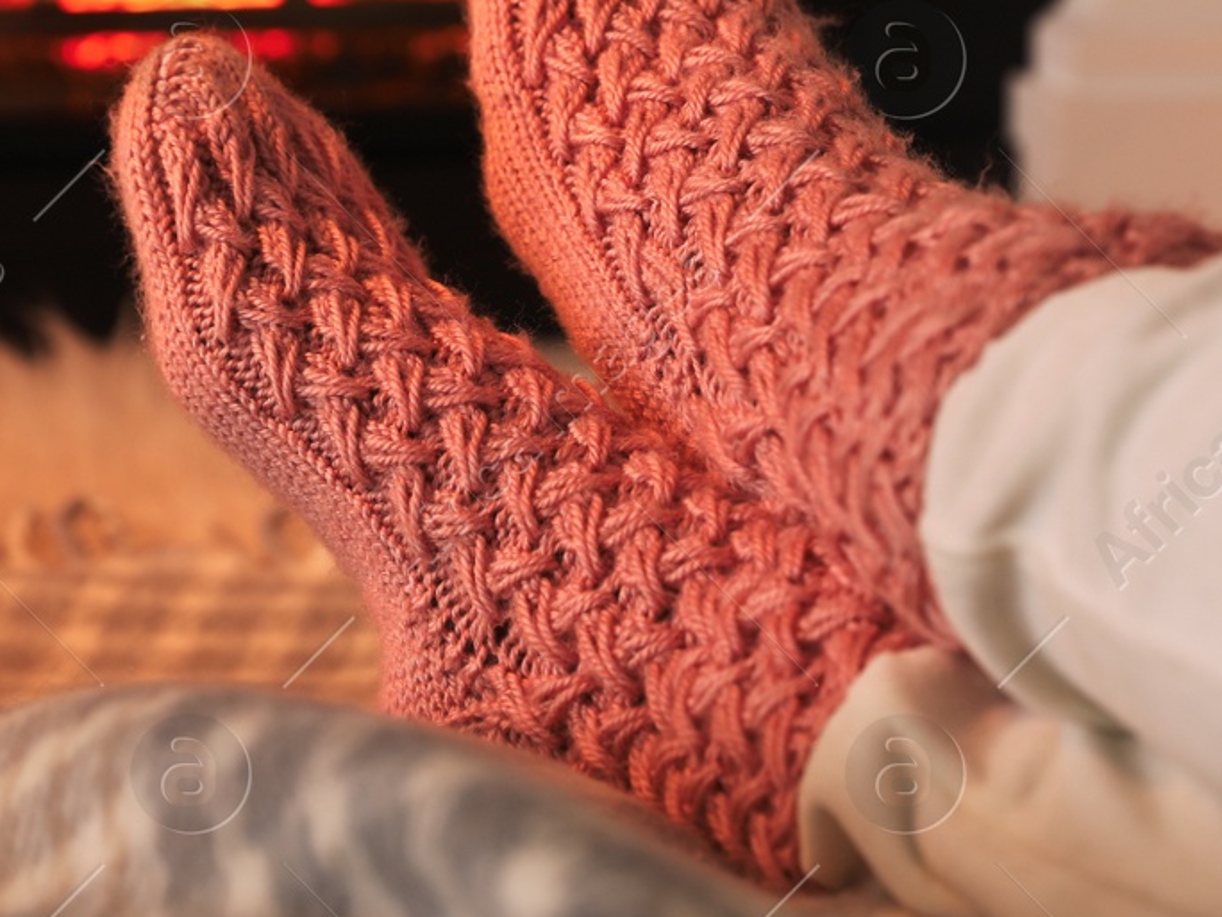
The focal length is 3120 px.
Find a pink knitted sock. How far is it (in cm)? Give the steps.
Position in the image: (477, 474)
Endpoints: (118, 120), (792, 789)
Span in pixels = sqrt((792 - 118)^2 + (789 - 120)^2) = 950 px
Physical span ≈ 24.5 cm
Distance = focal length * physical span / span in pixels = 3120 * 24.5 / 950 = 80.5 cm
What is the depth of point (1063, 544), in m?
0.584
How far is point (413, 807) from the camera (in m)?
0.547
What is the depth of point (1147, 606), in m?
0.566
